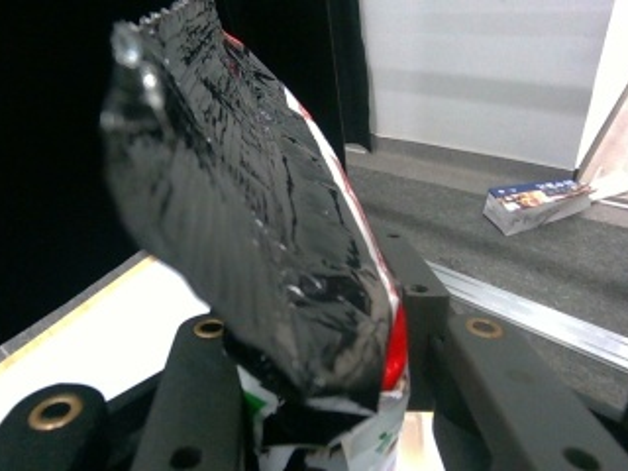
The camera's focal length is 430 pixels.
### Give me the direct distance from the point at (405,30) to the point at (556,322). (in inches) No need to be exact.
Looks like 42 in.

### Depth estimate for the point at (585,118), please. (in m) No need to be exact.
1.33 m from the camera.

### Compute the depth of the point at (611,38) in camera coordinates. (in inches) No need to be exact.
Maybe 48 in.

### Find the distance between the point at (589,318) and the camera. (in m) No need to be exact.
Its depth is about 1.07 m.

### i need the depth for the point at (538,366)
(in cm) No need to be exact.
Somewhere near 7 cm.

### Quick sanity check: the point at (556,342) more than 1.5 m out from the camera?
no

